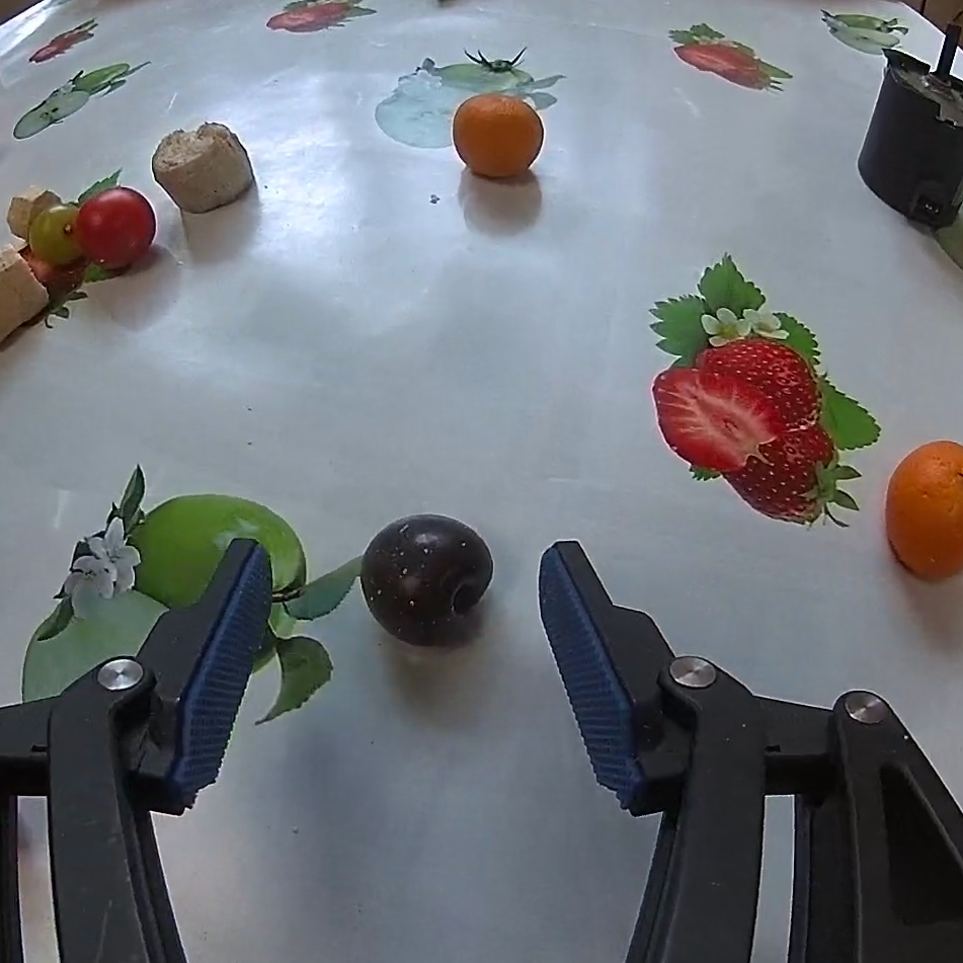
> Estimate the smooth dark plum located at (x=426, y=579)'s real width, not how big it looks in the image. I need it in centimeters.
Close to 2.6 centimeters.
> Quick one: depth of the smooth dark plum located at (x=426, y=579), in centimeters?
I'd say 11.9 centimeters.
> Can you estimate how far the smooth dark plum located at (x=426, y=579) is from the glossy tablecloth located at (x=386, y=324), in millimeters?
Around 91 millimeters, point to point.
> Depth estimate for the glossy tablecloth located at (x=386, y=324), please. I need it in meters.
The camera is 0.189 meters from the glossy tablecloth located at (x=386, y=324).
